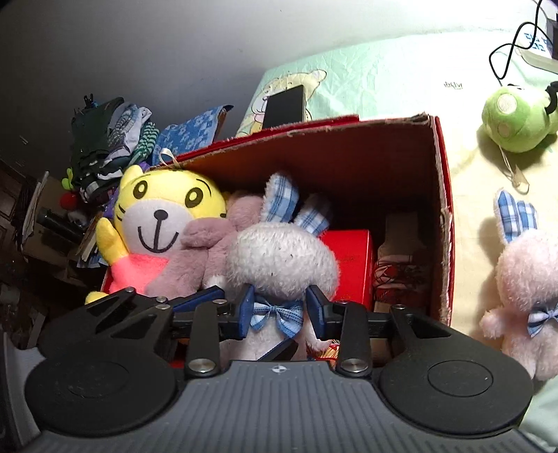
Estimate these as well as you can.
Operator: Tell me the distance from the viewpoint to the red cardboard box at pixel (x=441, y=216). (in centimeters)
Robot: 10.3
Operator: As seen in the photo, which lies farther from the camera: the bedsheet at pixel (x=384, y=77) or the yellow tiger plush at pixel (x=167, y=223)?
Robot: bedsheet
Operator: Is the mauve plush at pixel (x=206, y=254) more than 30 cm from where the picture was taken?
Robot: No
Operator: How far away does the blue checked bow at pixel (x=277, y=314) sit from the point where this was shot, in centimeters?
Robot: 15.6
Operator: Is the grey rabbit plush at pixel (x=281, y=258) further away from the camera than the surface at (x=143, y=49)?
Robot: No
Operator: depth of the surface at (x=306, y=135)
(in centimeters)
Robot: 17.1
